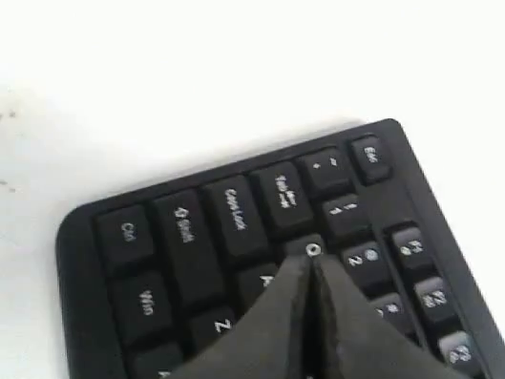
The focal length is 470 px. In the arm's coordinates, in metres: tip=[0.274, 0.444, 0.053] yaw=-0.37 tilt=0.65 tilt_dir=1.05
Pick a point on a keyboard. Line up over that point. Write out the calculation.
Keyboard: pixel (164, 263)
Going straight down, the gripper lands at: (287, 315)
Offset right in the picture ≈ -0.044 m
Offset up in the picture ≈ 0.017 m
Picture right, in the arm's axes = (cos(yaw), sin(yaw)) = (cos(-0.37), sin(-0.37)) = (0.932, -0.362)
Picture up, in the arm's axes = (-sin(yaw), cos(yaw)) = (0.362, 0.932)
Move = offset right × picture right + offset up × picture up = -0.044 × (0.932, -0.362) + 0.017 × (0.362, 0.932) = (-0.035, 0.032) m
Goal = tip + move = (0.274, 0.444) + (-0.035, 0.032) = (0.239, 0.476) m
Length of the move = √((-0.035)² + 0.032²) = 0.047 m
Lined up before moving (within 0.02 m)? 0.047 ≥ 0.02, so no
